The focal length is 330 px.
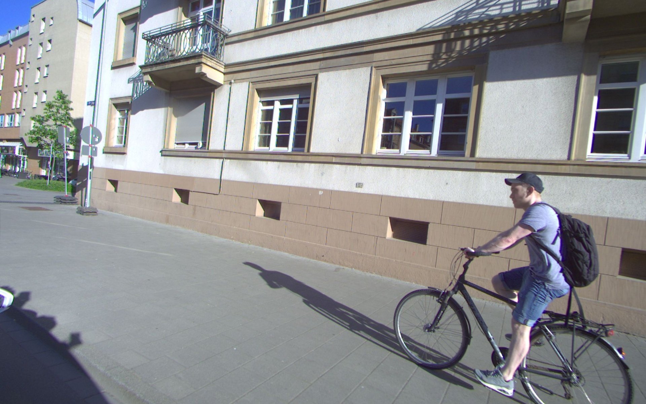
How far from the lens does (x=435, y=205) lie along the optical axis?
6.29m

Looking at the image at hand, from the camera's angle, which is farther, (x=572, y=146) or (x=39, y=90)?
(x=39, y=90)

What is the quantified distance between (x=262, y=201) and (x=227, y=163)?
1599 millimetres

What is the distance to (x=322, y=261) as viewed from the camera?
752cm

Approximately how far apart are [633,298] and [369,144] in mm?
4881

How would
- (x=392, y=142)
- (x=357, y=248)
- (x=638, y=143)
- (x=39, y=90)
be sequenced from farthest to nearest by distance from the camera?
(x=39, y=90)
(x=392, y=142)
(x=357, y=248)
(x=638, y=143)

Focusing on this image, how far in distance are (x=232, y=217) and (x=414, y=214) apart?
5.04 meters

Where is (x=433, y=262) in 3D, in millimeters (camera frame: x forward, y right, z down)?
(6246, 2050, 928)

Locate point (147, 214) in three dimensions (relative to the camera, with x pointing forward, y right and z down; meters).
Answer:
(11.21, -5.98, 0.12)

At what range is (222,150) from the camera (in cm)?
947

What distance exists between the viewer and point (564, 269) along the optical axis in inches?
94.8

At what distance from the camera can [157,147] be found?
11104 mm

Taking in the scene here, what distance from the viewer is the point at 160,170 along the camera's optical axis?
433 inches

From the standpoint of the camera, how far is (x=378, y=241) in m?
6.83

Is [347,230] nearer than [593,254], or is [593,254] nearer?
[593,254]

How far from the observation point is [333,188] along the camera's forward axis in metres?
7.47

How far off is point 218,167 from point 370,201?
489cm

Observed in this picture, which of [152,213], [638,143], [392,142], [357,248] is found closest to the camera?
[638,143]

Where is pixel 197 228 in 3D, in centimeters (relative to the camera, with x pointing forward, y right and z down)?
(988, -379, 50)

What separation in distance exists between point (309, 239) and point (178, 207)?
5.03m

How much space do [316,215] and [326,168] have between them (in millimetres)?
1067

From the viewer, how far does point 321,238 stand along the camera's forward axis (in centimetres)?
757

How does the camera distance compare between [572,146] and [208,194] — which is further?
[208,194]
